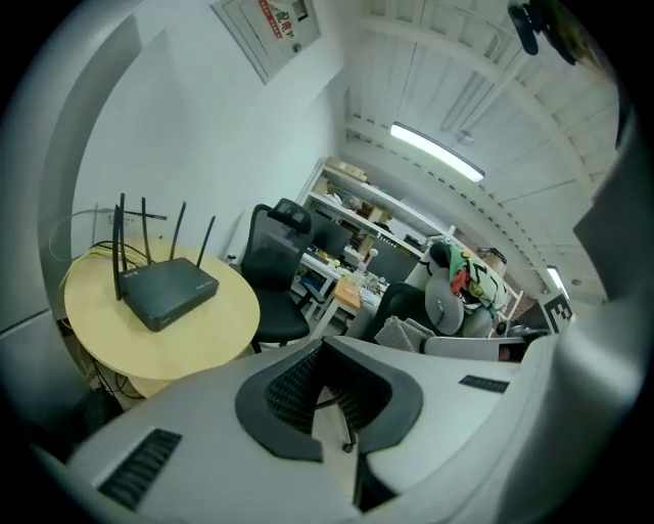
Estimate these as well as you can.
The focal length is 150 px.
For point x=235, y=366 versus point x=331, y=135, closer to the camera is point x=235, y=366.
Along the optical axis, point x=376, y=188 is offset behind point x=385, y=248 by 0.4m.
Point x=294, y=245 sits 1.2m from the camera.
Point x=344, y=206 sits 2.5m from the camera.
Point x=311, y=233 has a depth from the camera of 1.3m.
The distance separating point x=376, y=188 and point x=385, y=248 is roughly 1.0m.
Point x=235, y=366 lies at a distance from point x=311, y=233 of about 1.2m.
